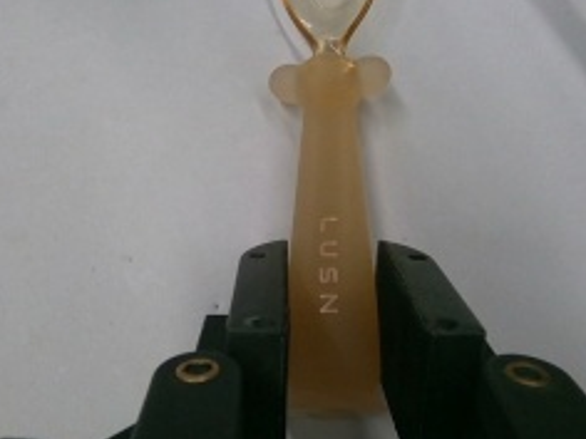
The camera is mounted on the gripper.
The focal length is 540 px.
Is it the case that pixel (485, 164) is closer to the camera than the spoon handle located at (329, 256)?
No
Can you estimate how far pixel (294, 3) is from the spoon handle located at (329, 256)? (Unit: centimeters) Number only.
7.8
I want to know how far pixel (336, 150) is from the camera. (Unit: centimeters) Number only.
9.4
